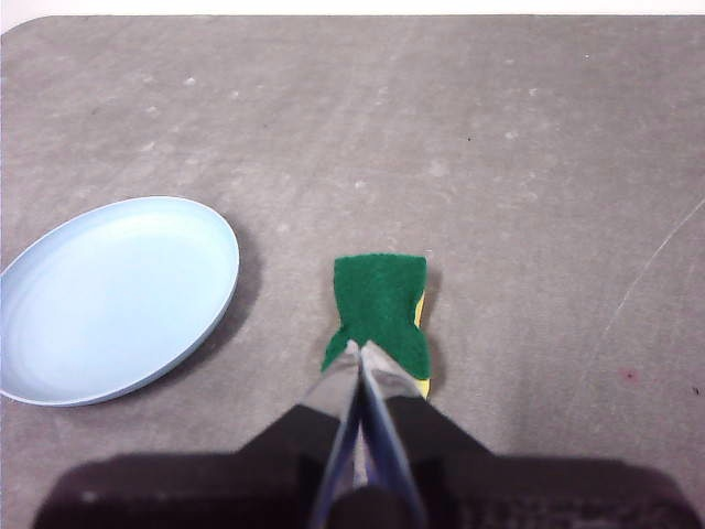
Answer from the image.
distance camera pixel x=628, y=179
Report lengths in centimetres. 43.4 centimetres.
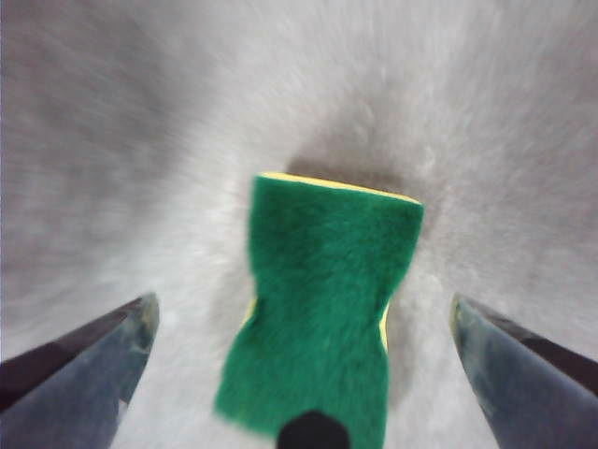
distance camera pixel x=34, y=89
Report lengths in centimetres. 21.3 centimetres.
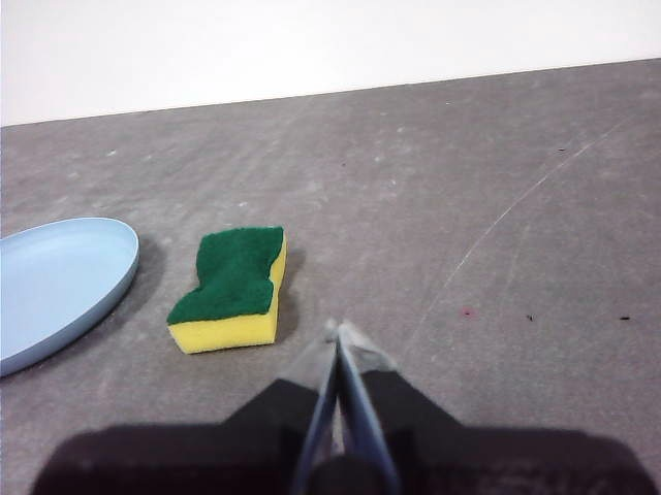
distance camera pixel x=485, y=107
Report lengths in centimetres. 60.4 centimetres.
